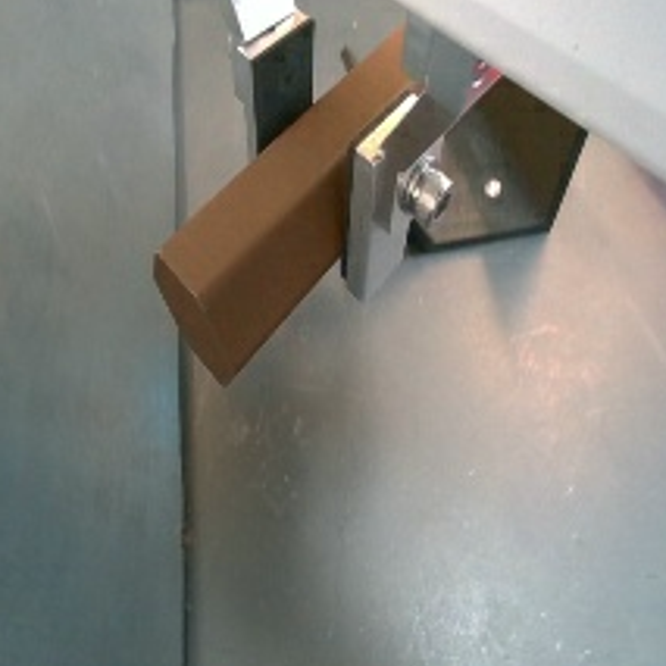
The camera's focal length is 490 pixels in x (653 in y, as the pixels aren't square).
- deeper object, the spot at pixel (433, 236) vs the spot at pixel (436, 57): The spot at pixel (433, 236).
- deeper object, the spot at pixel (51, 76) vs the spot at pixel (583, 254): The spot at pixel (583, 254).
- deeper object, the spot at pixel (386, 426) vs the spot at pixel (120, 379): The spot at pixel (386, 426).
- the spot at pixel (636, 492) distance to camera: 0.229 metres.
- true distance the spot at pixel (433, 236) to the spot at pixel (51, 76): 0.225 metres.
